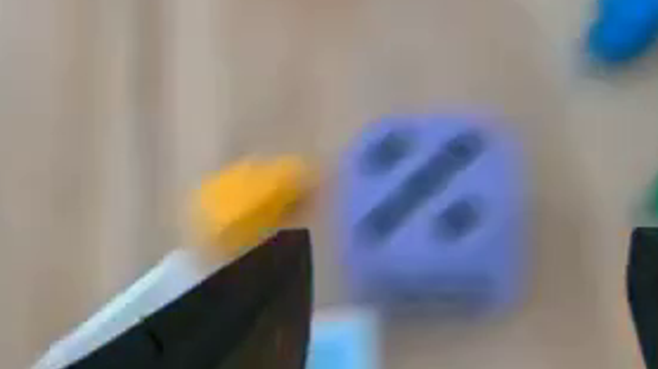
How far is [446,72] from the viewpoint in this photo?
1.462 feet

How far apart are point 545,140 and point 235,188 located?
0.171 meters

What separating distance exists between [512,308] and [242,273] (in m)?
0.312

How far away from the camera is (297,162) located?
423 mm

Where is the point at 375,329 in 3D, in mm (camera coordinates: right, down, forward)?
(25, 73, 394)

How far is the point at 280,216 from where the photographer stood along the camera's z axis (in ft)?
1.400

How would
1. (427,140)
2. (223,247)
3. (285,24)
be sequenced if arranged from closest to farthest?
1. (427,140)
2. (223,247)
3. (285,24)

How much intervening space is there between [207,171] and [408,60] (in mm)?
137

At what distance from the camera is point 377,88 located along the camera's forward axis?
45.4 centimetres

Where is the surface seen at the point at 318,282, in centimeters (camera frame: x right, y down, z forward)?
(-0.4, 5.1, 41.3)

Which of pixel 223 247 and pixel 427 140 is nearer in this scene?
pixel 427 140

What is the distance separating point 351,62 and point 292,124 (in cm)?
5.3

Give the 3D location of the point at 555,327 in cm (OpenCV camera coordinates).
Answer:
(11.1, 7.0, 37.1)

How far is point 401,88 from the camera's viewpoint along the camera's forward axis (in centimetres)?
44.9

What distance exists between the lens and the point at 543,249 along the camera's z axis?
38.7 centimetres

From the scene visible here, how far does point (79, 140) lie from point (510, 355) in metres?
0.297

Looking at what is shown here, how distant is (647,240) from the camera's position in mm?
99

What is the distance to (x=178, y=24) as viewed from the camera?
0.514m

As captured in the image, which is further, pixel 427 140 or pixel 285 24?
pixel 285 24

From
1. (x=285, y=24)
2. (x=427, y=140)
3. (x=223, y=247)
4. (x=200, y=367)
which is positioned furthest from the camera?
(x=285, y=24)

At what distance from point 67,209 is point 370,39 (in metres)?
0.211

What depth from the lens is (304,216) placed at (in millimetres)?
432

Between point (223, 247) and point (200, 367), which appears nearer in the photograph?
point (200, 367)
